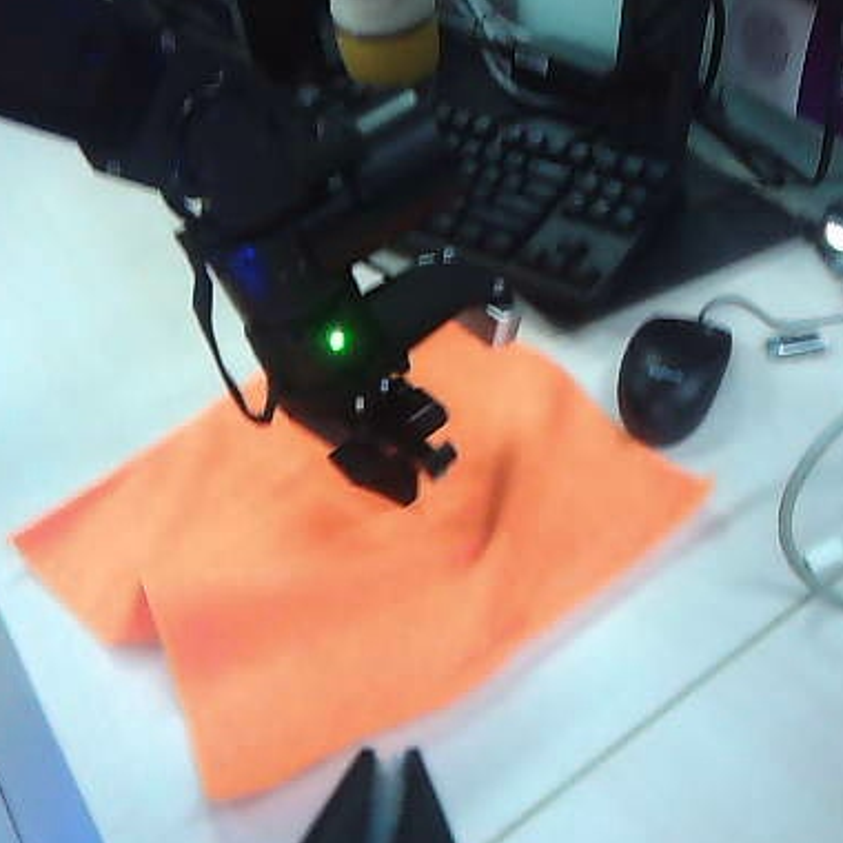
Prompt: find the forward offset of the orange rag from the fingertips along the gripper's axis
Response: 31.5 cm

Prompt: Would the gripper have to move left or right to meet the orange rag?
Response: Left

